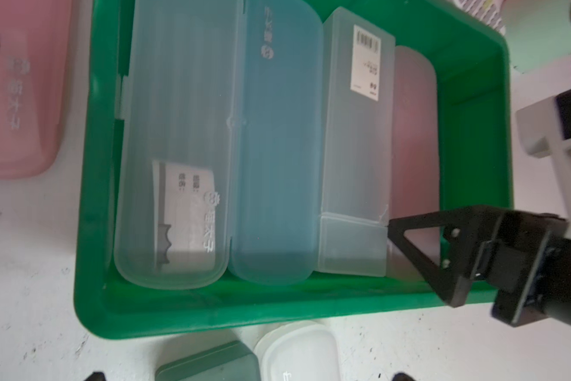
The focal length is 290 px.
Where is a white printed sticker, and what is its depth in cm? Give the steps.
Position in the image: (366, 43)
Opposite edges: (364, 95), (367, 31)
Apparent size = sqrt((367 - 364)**2 + (95 - 31)**2) = 64 px
Actual size ~ 5.4 cm
Distance from the camera = focal length * actual size / apparent size = 290 * 5.4 / 64 = 24.5 cm
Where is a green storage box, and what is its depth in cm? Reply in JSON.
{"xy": [123, 310], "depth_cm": 13.8}
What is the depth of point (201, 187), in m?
0.183
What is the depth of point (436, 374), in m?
0.314
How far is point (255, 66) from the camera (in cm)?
21.2
